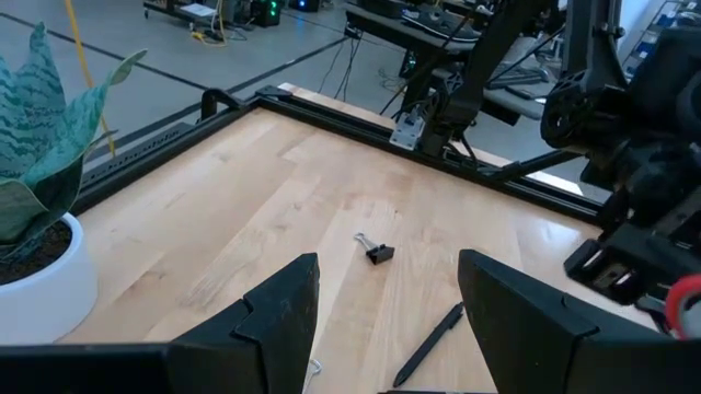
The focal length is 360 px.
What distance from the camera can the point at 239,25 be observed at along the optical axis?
4.555 m

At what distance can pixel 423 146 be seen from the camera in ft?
2.296

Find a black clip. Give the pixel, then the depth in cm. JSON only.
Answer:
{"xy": [380, 252], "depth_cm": 44.6}

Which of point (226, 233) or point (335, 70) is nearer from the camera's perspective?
point (226, 233)

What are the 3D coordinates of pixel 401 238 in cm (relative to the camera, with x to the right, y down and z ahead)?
(6.7, 5.3, 49.7)

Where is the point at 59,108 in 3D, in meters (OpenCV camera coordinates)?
(-0.220, -0.069, 0.262)

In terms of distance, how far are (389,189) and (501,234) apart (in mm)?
194

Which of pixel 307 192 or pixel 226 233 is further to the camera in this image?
pixel 307 192

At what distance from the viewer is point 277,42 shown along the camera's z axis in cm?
440.8

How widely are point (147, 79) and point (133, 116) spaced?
2.152ft

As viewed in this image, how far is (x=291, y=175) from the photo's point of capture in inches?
21.82

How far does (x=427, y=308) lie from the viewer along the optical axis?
0.406 m

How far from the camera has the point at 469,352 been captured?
1.212 ft

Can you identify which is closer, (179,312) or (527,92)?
(179,312)

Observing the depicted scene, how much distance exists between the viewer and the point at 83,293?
0.290 metres

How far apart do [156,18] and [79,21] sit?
85.2 centimetres

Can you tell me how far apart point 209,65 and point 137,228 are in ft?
10.804

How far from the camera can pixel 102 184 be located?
0.408 m
